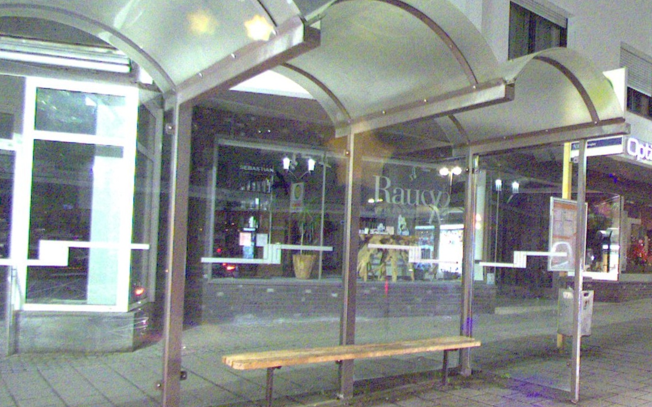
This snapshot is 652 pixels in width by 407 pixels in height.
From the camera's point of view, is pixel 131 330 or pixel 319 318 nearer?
pixel 131 330

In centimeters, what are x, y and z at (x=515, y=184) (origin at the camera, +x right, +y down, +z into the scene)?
(451, -45, 1346)

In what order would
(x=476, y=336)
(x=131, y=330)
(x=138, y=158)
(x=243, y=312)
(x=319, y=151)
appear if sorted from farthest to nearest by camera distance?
(x=319, y=151)
(x=243, y=312)
(x=138, y=158)
(x=476, y=336)
(x=131, y=330)

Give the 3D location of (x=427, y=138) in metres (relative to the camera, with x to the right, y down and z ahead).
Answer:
(1.77, -1.08, 10.13)

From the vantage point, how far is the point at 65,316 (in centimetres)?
698

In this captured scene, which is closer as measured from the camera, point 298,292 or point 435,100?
point 435,100

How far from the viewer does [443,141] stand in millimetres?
10244

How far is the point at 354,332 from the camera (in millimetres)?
8269

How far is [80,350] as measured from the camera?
6949 mm

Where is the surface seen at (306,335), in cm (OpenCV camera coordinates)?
(-25, 175, 808)

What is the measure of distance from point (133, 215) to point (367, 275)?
3.80 metres

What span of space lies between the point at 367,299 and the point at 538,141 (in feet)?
16.7

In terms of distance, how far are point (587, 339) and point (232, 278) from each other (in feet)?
17.4

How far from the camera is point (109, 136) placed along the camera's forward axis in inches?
287

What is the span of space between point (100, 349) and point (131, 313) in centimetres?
49

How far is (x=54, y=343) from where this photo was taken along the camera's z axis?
6956 mm

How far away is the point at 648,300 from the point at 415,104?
11125 mm

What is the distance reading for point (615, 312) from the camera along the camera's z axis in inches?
415

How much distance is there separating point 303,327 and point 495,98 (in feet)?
18.2

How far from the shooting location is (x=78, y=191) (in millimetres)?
4047

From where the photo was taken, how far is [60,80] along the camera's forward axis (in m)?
7.27

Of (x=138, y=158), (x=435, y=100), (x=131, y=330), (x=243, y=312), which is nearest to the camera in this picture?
(x=435, y=100)
